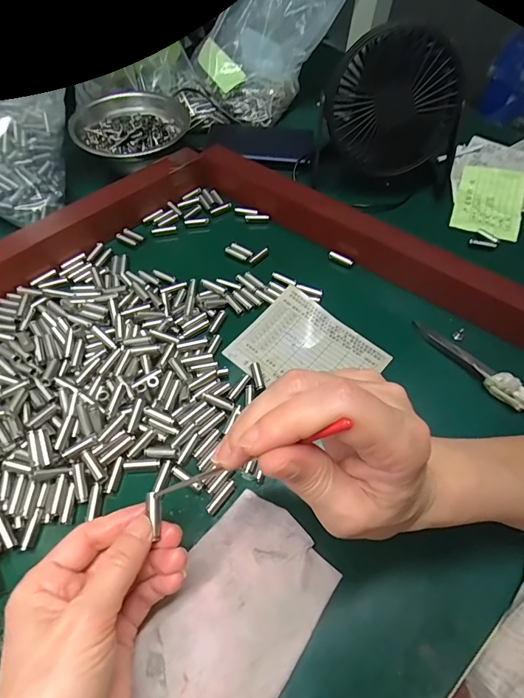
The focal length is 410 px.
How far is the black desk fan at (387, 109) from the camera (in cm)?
42.0
